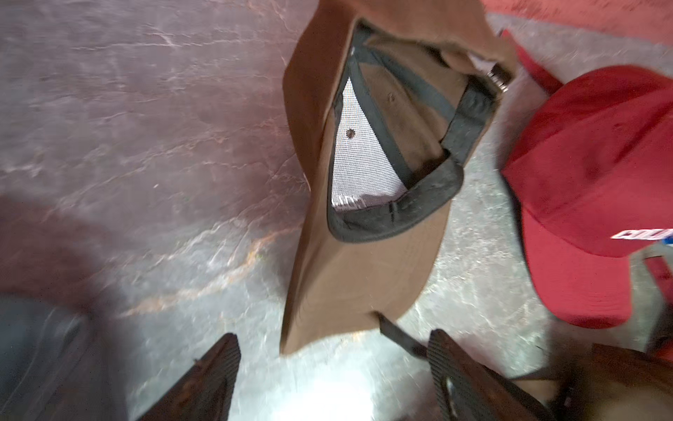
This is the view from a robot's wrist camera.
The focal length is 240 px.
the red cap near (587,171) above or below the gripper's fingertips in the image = above
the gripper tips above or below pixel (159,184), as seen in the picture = below
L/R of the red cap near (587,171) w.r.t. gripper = right
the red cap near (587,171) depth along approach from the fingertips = 6 inches
